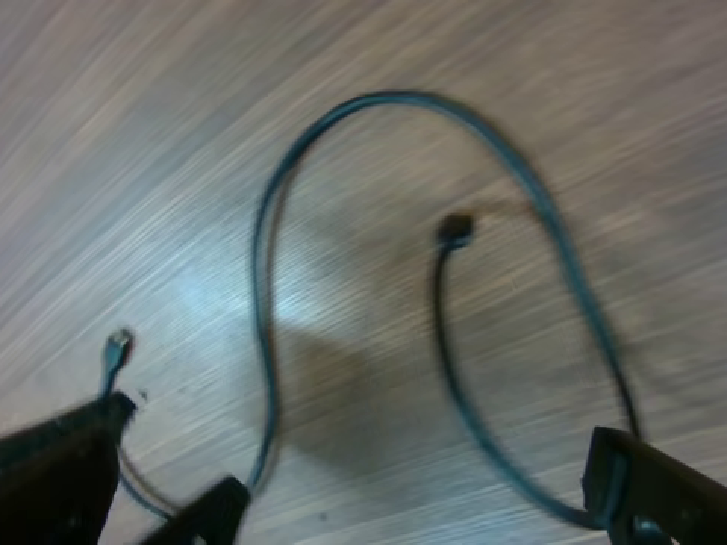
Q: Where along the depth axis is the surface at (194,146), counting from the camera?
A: 28.5 cm.
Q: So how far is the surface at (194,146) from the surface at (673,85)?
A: 24.0 cm.
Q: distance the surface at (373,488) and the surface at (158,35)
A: 28.7 cm.
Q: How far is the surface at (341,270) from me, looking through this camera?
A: 26.1 cm.
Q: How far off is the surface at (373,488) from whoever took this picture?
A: 27.1 cm.
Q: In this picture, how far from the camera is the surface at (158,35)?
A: 28.4 cm.
